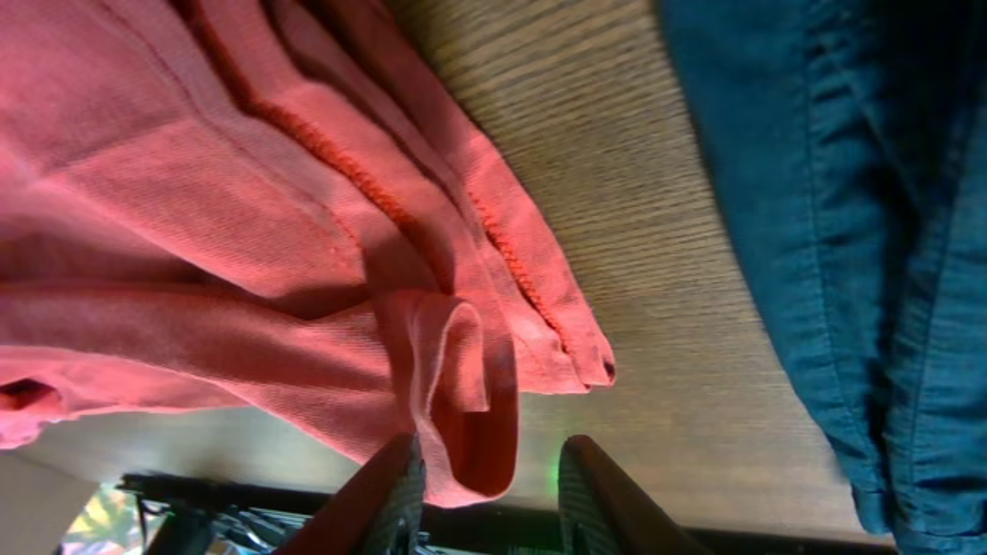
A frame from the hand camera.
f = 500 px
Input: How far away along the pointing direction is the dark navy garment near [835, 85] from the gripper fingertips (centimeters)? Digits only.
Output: 1.4
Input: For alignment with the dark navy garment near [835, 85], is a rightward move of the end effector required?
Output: yes
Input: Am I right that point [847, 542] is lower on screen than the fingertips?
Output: yes
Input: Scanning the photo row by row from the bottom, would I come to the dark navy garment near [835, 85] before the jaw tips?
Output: no
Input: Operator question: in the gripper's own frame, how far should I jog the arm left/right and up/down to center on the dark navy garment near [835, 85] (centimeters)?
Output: 5.6 right, then 6.6 up
